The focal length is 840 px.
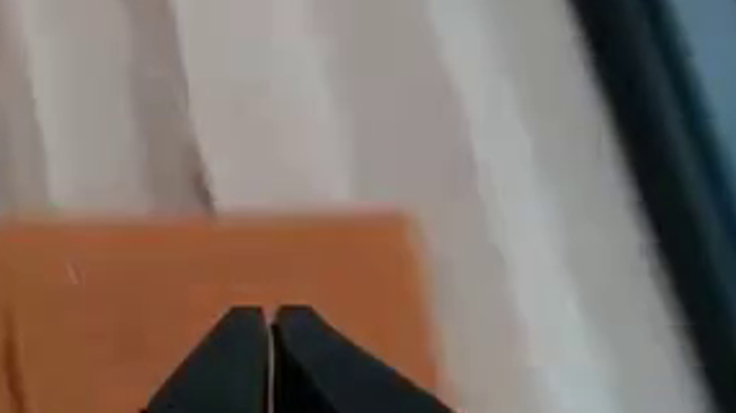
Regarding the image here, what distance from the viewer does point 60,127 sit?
0.724ft

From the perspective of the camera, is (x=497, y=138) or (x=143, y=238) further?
(x=497, y=138)

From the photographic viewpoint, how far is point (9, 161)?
0.21 metres

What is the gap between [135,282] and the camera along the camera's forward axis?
213mm

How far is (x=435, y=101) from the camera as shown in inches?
10.88

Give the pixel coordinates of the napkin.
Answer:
[194, 321]

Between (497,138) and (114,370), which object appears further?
(497,138)

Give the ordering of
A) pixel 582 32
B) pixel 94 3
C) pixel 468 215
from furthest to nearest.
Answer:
pixel 582 32, pixel 468 215, pixel 94 3

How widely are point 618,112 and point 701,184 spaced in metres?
0.04

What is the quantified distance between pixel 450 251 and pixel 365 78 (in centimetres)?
5.9

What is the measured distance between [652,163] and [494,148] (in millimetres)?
55

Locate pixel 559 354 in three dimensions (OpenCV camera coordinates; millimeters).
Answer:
(55, 44, 268)

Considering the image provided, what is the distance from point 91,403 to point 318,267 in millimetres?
73

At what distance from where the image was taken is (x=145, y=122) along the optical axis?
23.2 centimetres

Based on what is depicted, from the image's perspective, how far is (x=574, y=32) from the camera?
309 millimetres

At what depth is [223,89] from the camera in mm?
246

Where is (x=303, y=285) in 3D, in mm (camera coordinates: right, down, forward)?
(-18, 22, 233)

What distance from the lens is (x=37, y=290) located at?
0.20 m
